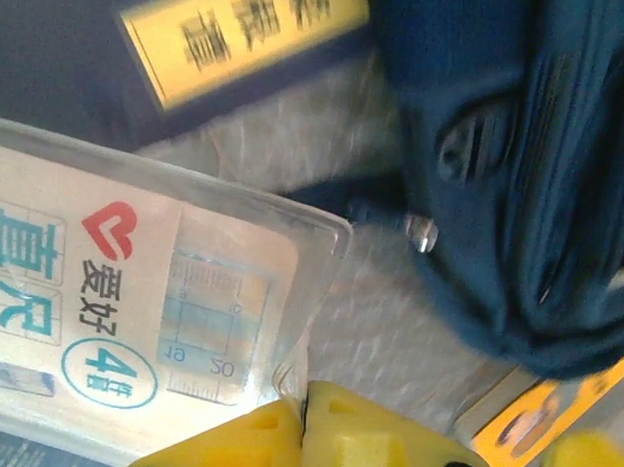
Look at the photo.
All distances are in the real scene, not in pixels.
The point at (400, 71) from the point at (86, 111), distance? 10.9 centimetres
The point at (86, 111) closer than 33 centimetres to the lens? yes
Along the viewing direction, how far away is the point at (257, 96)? 19.6 centimetres
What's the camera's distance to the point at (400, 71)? 16.5 centimetres
